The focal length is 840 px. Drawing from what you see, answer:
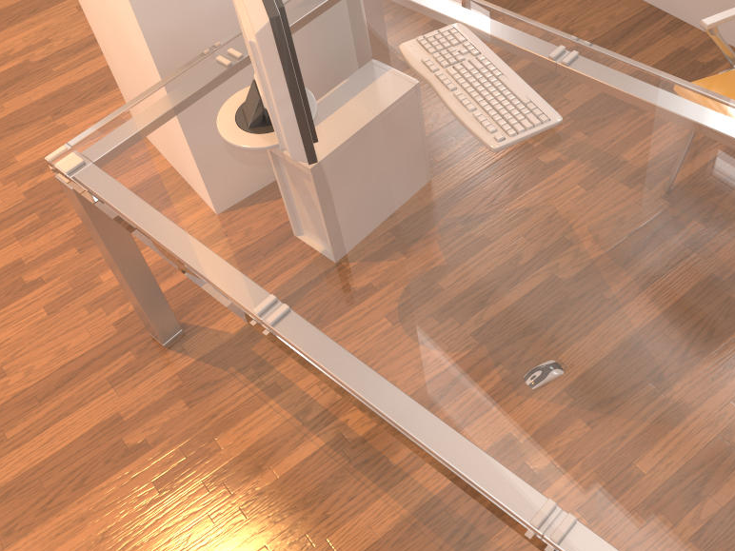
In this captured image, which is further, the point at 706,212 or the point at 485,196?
the point at 485,196

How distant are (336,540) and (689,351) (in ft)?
3.51

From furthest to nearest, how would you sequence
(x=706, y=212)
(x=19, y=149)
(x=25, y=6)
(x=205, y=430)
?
(x=25, y=6) > (x=19, y=149) > (x=205, y=430) > (x=706, y=212)

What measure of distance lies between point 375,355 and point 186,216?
1.92 feet

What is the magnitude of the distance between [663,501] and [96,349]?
1.86 metres

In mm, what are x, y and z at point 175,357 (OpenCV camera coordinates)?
(-579, 247, 2578)

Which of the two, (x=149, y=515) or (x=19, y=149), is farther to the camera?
(x=19, y=149)

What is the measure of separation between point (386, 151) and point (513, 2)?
1.88m

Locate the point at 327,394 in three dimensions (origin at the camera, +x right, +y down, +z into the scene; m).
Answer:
(-0.11, 0.34, 2.41)

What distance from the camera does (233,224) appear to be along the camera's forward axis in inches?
72.4

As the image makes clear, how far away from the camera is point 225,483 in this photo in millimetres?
2285

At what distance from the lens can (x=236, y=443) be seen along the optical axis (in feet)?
7.73

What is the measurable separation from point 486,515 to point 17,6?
3290 millimetres

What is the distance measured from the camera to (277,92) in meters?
1.71

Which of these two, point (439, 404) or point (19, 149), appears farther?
point (19, 149)

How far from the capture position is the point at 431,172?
1.85 meters

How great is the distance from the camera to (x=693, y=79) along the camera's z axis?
9.96 feet

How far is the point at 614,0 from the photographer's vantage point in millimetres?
3405

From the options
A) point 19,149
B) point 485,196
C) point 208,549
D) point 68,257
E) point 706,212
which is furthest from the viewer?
point 19,149

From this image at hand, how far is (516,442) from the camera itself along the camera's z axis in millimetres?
1414

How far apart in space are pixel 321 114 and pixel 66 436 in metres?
1.21

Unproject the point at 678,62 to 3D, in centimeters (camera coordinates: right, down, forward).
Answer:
(116, -80, 311)

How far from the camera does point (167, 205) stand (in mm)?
1908
